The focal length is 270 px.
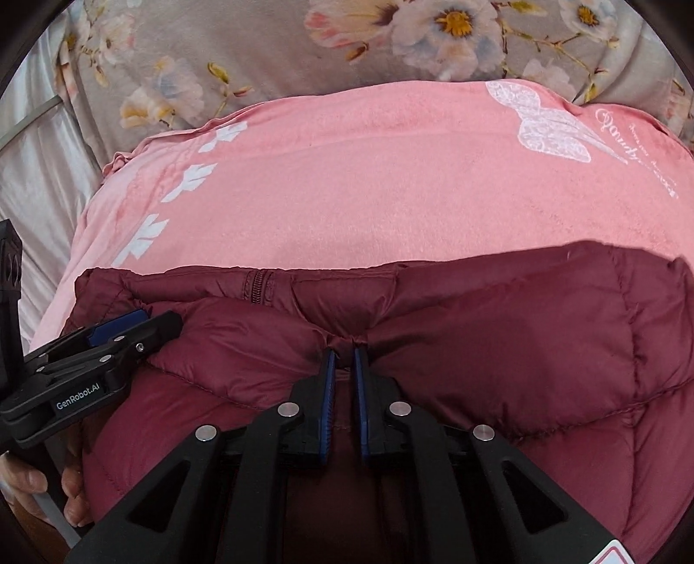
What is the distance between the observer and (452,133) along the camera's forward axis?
28.5 centimetres

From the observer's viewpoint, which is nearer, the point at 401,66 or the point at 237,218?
the point at 237,218

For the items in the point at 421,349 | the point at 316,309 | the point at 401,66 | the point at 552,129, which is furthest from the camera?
the point at 401,66

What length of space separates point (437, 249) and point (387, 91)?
367 mm

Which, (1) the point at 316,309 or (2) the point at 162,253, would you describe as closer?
(1) the point at 316,309

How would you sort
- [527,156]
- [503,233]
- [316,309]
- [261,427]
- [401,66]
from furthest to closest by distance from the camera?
[401,66]
[527,156]
[503,233]
[316,309]
[261,427]

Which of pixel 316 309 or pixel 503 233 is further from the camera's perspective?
pixel 503 233

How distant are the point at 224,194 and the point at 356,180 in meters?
0.19

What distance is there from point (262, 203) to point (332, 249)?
12.6 cm

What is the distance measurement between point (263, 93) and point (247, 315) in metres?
0.55

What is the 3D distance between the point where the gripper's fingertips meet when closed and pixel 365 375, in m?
0.03

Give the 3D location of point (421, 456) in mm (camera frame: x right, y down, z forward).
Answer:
(19, 43, 59)

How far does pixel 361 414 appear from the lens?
0.08 metres

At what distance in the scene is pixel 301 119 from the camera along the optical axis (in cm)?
40.2

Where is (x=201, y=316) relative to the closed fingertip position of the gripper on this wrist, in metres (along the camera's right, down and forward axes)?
(-0.087, -0.022, 0.011)

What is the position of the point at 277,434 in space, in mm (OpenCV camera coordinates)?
(-19, 38, 64)

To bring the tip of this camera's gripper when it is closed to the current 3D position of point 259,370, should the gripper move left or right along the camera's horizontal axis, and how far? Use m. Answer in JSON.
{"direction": "left", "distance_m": 0.043}

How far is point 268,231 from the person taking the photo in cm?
23.7

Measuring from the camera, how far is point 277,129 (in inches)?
16.04

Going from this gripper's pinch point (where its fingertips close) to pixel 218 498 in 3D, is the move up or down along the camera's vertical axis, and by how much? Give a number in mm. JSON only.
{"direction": "down", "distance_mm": 17}

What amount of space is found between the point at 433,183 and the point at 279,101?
43.6 centimetres

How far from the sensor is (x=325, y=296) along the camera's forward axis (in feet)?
0.43

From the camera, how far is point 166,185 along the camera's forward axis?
0.41 m

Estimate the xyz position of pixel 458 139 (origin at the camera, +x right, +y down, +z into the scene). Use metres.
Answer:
(0.133, -0.187, 0.272)

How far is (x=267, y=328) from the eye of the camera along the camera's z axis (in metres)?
0.13

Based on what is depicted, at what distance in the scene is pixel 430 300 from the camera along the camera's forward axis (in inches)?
4.35
